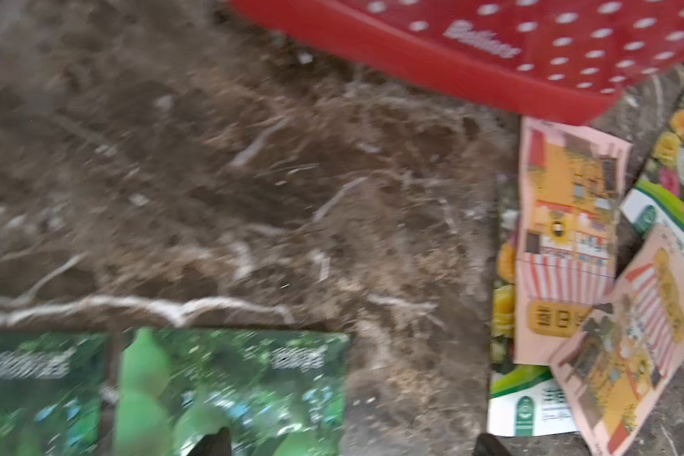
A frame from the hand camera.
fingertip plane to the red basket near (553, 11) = 0.133 m.
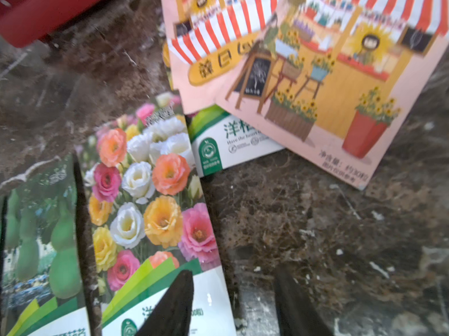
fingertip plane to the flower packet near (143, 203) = 0.067 m.
